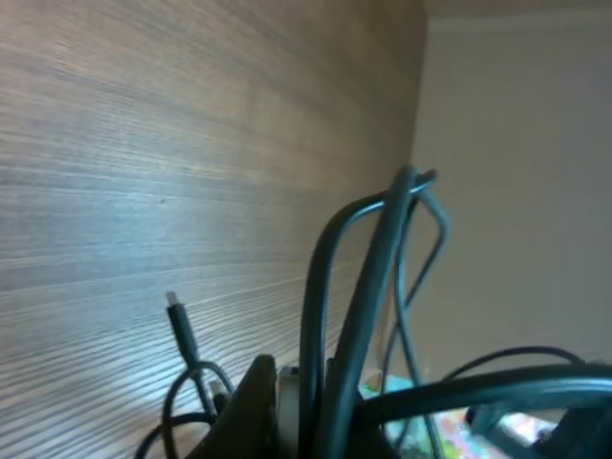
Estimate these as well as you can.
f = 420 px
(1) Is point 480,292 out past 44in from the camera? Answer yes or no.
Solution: no
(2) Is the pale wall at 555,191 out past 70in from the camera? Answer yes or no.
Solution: no
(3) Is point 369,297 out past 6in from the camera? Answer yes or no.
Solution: no
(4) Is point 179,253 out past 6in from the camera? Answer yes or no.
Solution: yes
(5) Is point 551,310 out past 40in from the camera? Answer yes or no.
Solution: no
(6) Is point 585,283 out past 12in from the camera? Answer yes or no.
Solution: yes
